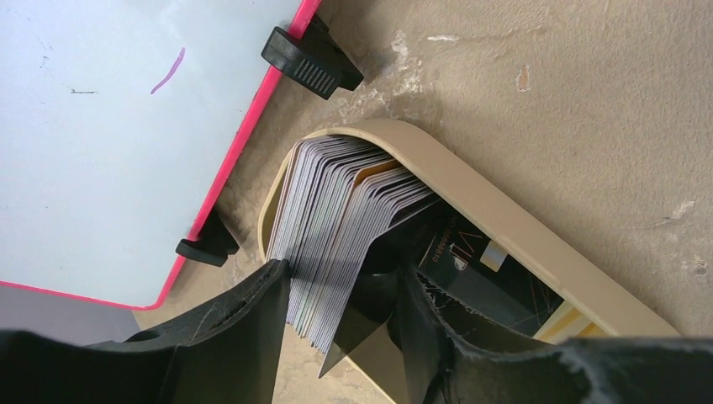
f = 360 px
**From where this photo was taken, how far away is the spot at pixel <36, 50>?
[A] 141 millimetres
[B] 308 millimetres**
[A]

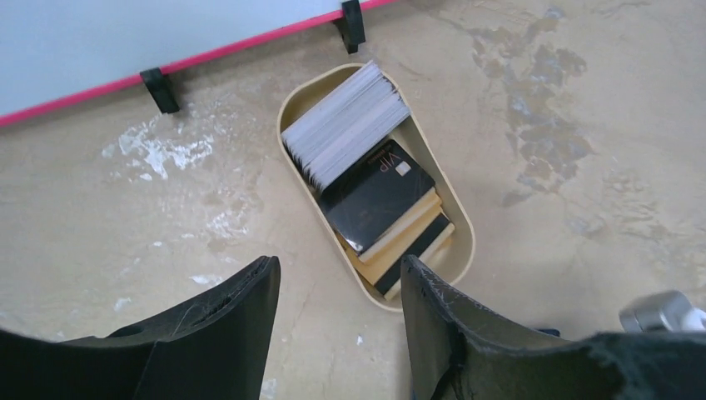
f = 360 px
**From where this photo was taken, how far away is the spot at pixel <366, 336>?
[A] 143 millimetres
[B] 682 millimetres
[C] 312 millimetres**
[C]

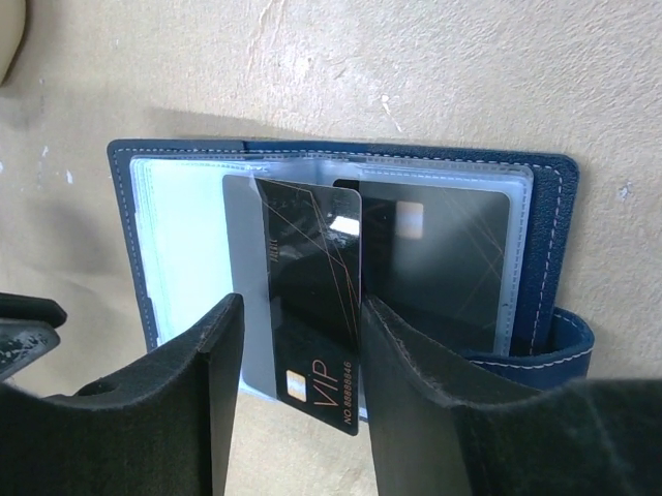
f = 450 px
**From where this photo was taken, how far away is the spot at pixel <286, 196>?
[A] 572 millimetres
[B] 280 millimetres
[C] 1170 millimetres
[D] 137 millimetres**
[D]

